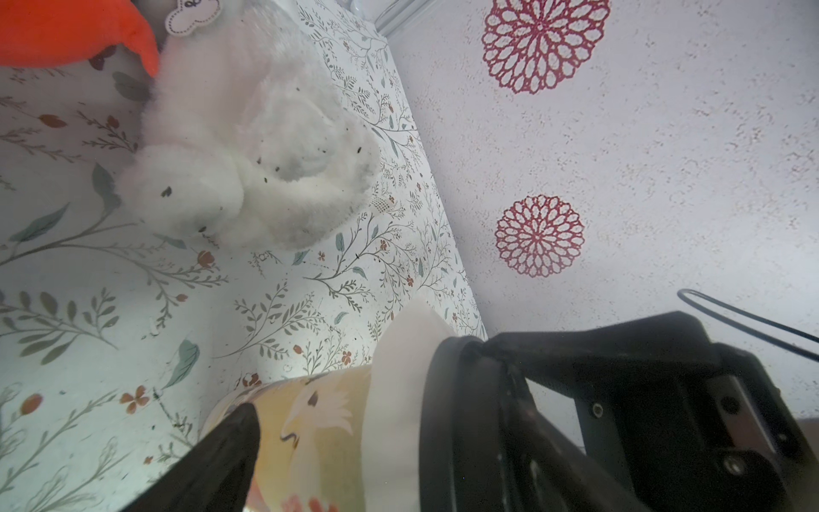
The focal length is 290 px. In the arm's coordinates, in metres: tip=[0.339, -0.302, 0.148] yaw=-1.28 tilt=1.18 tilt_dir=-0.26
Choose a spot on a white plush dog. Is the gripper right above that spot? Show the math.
White plush dog: pixel (245, 125)
Spot straight below the gripper: (200, 408)
Error right in the picture: about -0.050 m (measured in the arm's xy plane; from this camera angle, the point appears right of the landing spot)
Error up in the picture: about 0.117 m
Picture right, in the arm's axes = (cos(yaw), sin(yaw)) = (cos(-1.28), sin(-1.28)) = (0.287, -0.958)
Picture up, in the arm's axes = (-sin(yaw), cos(yaw)) = (0.958, 0.287)
Move = error right * picture right + error up * picture up = -0.050 * (0.287, -0.958) + 0.117 * (0.958, 0.287) = (0.098, 0.081) m
New position = tip + move = (0.339, -0.302) + (0.098, 0.081) = (0.437, -0.221) m
Distance to move = sqrt(0.098^2 + 0.081^2) = 0.127 m
Lined up (within 0.02 m)? 0.127 >= 0.02, so no
